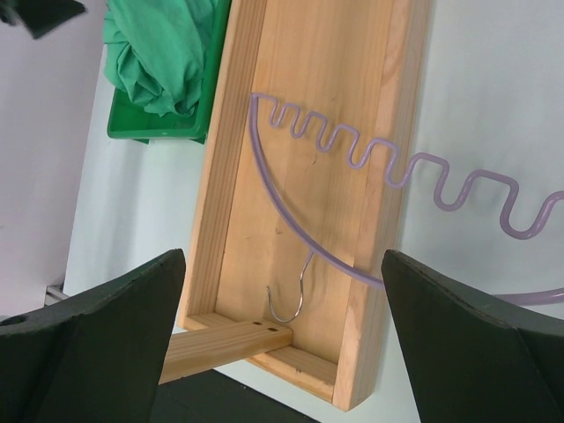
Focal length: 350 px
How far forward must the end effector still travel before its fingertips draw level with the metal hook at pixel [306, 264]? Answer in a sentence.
Along where the gripper points, the separation between its tips and the metal hook at pixel [306, 264] is 11.5 cm.
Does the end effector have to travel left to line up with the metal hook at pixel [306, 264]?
No.
